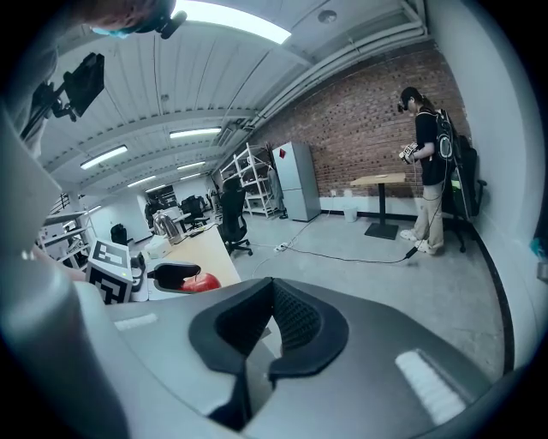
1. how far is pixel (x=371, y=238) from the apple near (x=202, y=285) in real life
roughly 1.84 metres
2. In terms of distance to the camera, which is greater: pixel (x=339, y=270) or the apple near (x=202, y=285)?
pixel (x=339, y=270)
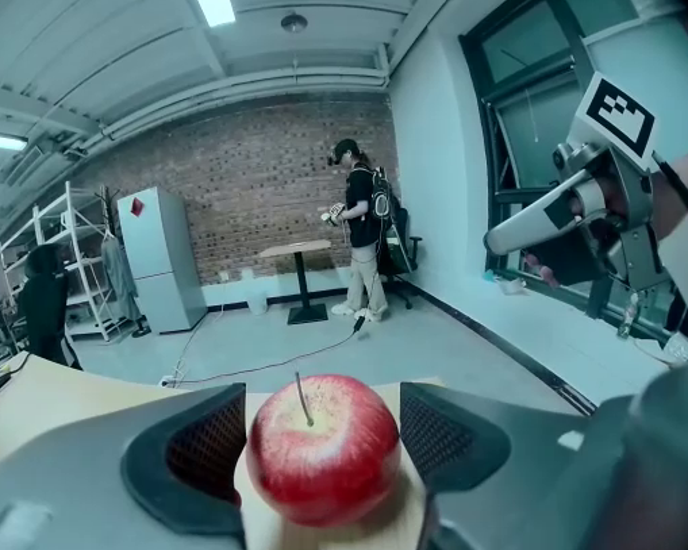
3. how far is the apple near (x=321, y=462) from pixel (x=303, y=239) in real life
roughly 2.43 metres
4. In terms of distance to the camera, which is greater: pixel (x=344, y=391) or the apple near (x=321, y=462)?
pixel (x=344, y=391)
